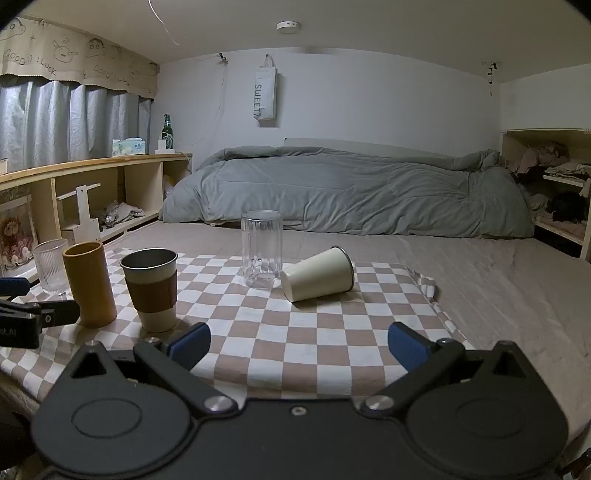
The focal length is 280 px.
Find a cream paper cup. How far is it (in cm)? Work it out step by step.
Pixel: (327, 272)
Edge pixels: (281, 281), (352, 266)
Span in pixels = √((352 - 281)² + (281 - 266)²) = 73 px
Real span ≈ 11.8 cm
Depth = focal length · real span / span in pixels = 280 · 11.8 / 73 = 45.3 cm
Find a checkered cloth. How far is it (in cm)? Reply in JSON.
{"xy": [327, 345], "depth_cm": 34.3}
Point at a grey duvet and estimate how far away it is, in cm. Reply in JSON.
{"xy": [321, 189], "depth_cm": 119.2}
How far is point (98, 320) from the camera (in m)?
0.326
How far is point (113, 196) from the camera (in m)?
1.141
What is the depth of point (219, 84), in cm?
135.0
